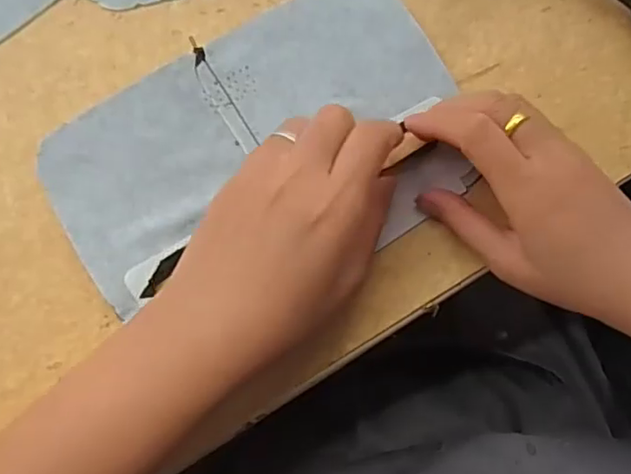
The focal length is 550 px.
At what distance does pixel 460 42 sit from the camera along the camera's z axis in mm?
281

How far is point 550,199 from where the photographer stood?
21.9 centimetres

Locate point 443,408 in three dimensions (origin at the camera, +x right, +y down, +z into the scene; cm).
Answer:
(8.6, 11.3, 35.9)

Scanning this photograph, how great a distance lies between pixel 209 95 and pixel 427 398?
0.233 m

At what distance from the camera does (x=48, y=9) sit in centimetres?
30.1

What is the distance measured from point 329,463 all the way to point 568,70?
0.822 ft

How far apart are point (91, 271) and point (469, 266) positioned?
18.0 centimetres

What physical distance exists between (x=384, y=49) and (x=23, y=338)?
223 mm

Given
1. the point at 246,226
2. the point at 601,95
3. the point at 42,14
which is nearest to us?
the point at 246,226

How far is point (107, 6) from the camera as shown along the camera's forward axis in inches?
11.73

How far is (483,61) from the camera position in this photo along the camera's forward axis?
10.98 inches

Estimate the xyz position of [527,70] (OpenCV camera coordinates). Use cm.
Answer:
(11.4, -8.9, 27.7)

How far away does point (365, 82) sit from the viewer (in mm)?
284

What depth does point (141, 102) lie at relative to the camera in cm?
29.3

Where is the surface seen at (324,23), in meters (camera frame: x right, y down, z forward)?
(0.007, -0.111, 0.287)

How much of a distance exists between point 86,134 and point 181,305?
0.117m

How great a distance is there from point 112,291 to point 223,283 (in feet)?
0.270

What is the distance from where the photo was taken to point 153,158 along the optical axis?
291 millimetres

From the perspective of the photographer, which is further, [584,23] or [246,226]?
[584,23]

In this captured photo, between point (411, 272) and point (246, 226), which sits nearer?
point (246, 226)

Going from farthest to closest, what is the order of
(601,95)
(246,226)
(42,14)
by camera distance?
(42,14)
(601,95)
(246,226)

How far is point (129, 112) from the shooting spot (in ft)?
0.961
